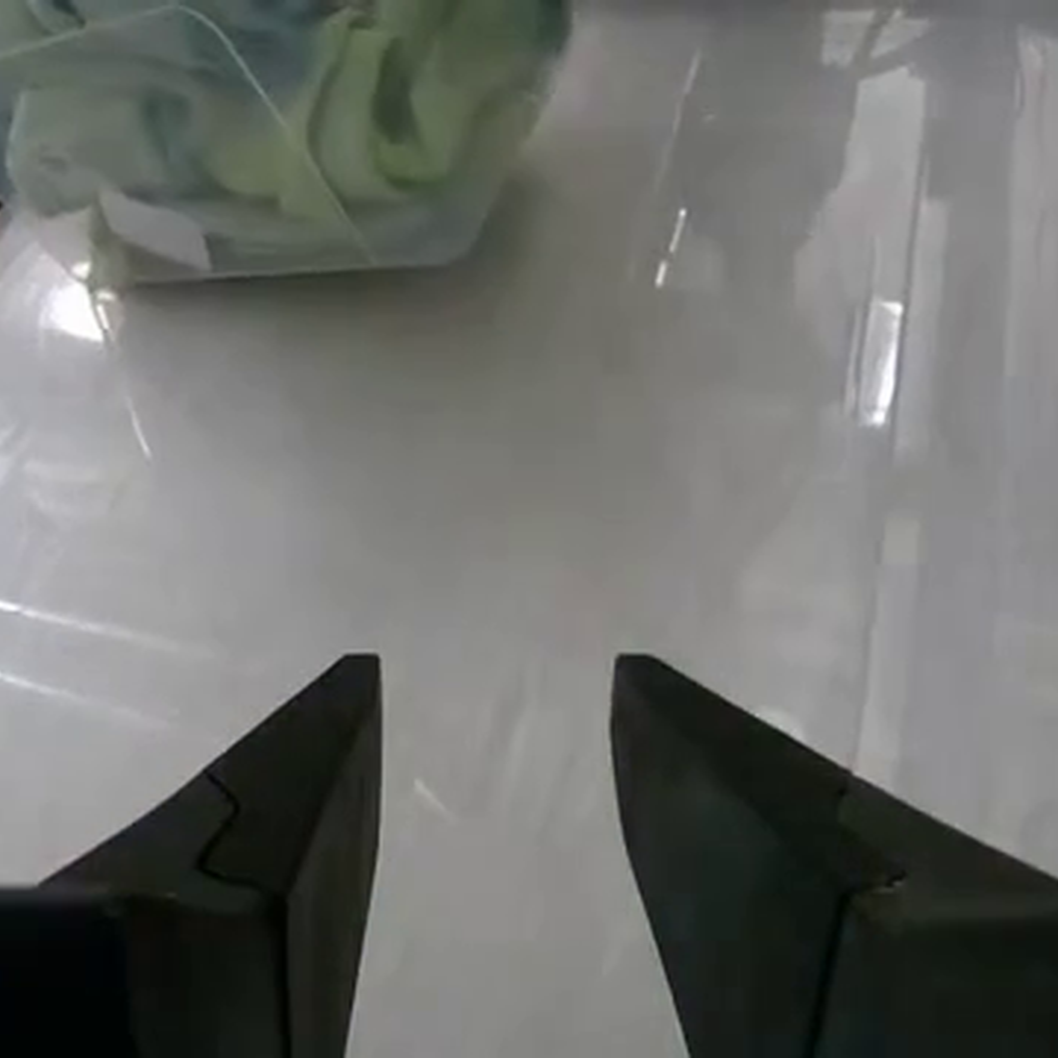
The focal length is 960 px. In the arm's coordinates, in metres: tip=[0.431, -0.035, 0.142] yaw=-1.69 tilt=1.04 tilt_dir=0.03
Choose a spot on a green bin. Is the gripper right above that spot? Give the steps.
Green bin: pixel (265, 119)
Going straight down, the gripper lands at: (621, 1003)
Error right in the picture ≈ -0.074 m
Error up in the picture ≈ 0.249 m
Picture right, in the arm's axes = (cos(yaw), sin(yaw)) = (cos(-1.69), sin(-1.69)) = (-0.119, -0.993)
Picture up, in the arm's axes = (-sin(yaw), cos(yaw)) = (0.993, -0.119)
Move = error right × picture right + error up × picture up = -0.074 × (-0.119, -0.993) + 0.249 × (0.993, -0.119) = (0.256, 0.044) m
Goal = tip + move = (0.431, -0.035) + (0.256, 0.044) = (0.687, 0.009) m
Length of the move = √(0.256² + 0.044²) = 0.260 m
Lined up (within 0.02 m)? 0.260 ≥ 0.02, so no
